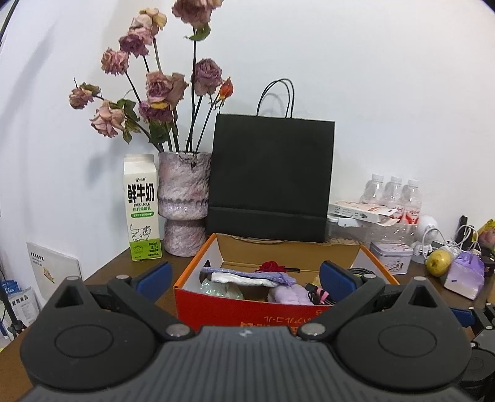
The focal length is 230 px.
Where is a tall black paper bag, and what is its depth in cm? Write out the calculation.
Position in the image: (270, 176)
Edges: (265, 238), (275, 117)
Apparent size = √((275 − 265)² + (238 − 117)²) = 121 px
True size ≈ 25.5 cm
Distance = focal length × true size / apparent size = 230 × 25.5 / 121 = 48.5 cm
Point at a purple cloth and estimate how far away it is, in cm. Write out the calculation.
Position in the image: (282, 278)
Edges: (211, 267), (295, 280)
Apparent size = √((295 − 211)² + (280 − 267)²) = 85 px
True size ≈ 12.7 cm
Distance = focal length × true size / apparent size = 230 × 12.7 / 85 = 34.4 cm
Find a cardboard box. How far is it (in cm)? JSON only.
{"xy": [198, 309], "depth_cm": 27.1}
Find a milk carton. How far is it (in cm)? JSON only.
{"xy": [139, 169], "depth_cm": 44.8}
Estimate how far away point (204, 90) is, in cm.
38.4
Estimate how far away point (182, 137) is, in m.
0.579
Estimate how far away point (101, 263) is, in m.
0.690
